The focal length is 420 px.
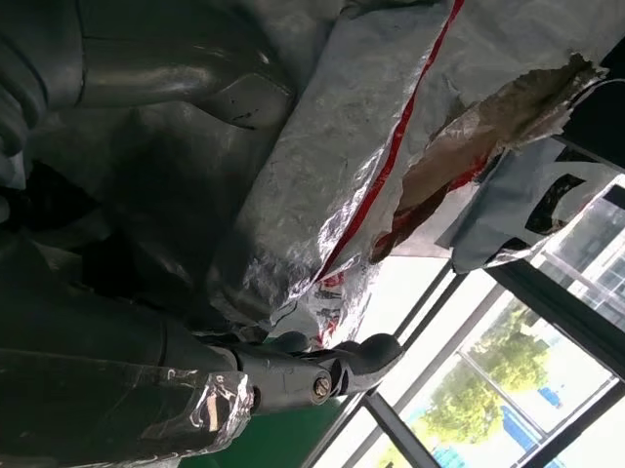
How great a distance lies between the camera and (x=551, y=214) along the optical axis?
1.046 feet

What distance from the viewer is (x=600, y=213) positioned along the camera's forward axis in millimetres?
2161

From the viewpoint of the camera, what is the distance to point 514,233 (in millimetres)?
330

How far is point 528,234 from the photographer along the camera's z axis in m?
0.328

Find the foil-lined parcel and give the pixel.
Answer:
[348,146]

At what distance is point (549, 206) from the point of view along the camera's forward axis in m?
0.316

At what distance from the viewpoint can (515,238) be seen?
33.1cm
